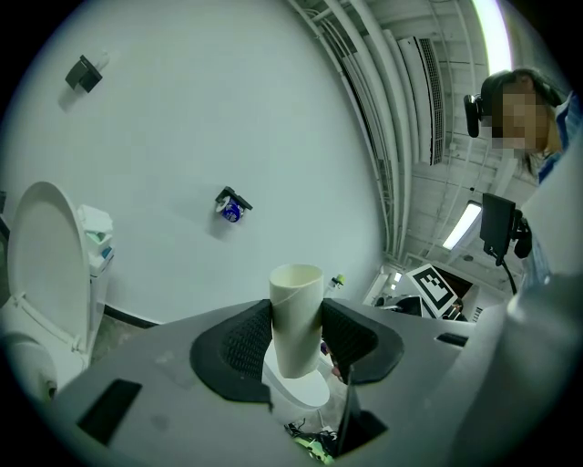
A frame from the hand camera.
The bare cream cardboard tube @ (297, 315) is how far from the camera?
8.5 centimetres.
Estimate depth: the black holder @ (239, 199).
66.8 centimetres.
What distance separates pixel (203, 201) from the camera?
63.6 centimetres.
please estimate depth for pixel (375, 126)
115.4 centimetres.
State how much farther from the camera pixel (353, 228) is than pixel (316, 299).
172.5 centimetres.
